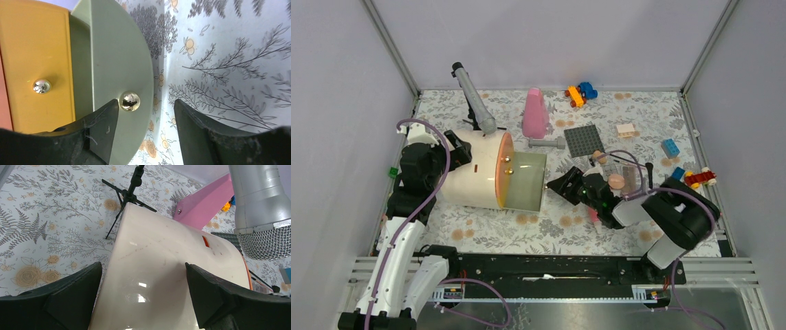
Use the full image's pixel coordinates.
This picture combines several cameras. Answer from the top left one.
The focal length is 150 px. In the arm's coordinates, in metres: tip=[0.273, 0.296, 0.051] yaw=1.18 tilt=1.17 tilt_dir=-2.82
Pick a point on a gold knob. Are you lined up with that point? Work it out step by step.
Gold knob: pixel (130, 101)
Where the gripper would land if it went straight down: (179, 97)
Gap right in the image: about -0.017 m
Gap up in the image: about -0.001 m
Image right, in the arm's axes = (cos(yaw), sin(yaw)) = (cos(1.18), sin(1.18)) = (0.381, 0.925)
Image up, in the arm's axes = (-sin(yaw), cos(yaw)) = (-0.925, 0.381)
Move = gap right * image right + gap up * image up = -0.017 * (0.381, 0.925) + (-0.001) * (-0.925, 0.381) = (-0.006, -0.016) m
Target = tip + move = (0.273, 0.296) + (-0.006, -0.016) = (0.267, 0.280) m
Length of the move = sqrt((-0.006)^2 + (-0.016)^2) = 0.017 m
Lined up (within 0.02 m)? 0.017 < 0.02, so yes
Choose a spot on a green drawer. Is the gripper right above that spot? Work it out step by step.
Green drawer: pixel (116, 61)
Where the gripper would land if it went straight down: (179, 97)
Gap right in the image: about -0.019 m
Gap up in the image: about 0.040 m
Image right, in the arm's axes = (cos(yaw), sin(yaw)) = (cos(1.18), sin(1.18)) = (0.381, 0.925)
Image up, in the arm's axes = (-sin(yaw), cos(yaw)) = (-0.925, 0.381)
Move = gap right * image right + gap up * image up = -0.019 * (0.381, 0.925) + 0.040 * (-0.925, 0.381) = (-0.044, -0.002) m
Target = tip + move = (0.273, 0.296) + (-0.044, -0.002) = (0.229, 0.294) m
Length of the move = sqrt((-0.044)^2 + (-0.002)^2) = 0.044 m
Lined up (within 0.02 m)? 0.044 >= 0.02, so no
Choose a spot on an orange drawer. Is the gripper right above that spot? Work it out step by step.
Orange drawer: pixel (38, 51)
Where the gripper would land if it went straight down: (179, 97)
Gap right in the image: about -0.131 m
Gap up in the image: about 0.058 m
Image right, in the arm's axes = (cos(yaw), sin(yaw)) = (cos(1.18), sin(1.18)) = (0.381, 0.925)
Image up, in the arm's axes = (-sin(yaw), cos(yaw)) = (-0.925, 0.381)
Move = gap right * image right + gap up * image up = -0.131 * (0.381, 0.925) + 0.058 * (-0.925, 0.381) = (-0.104, -0.099) m
Target = tip + move = (0.273, 0.296) + (-0.104, -0.099) = (0.169, 0.197) m
Length of the move = sqrt((-0.104)^2 + (-0.099)^2) = 0.144 m
Lined up (within 0.02 m)? 0.144 >= 0.02, so no
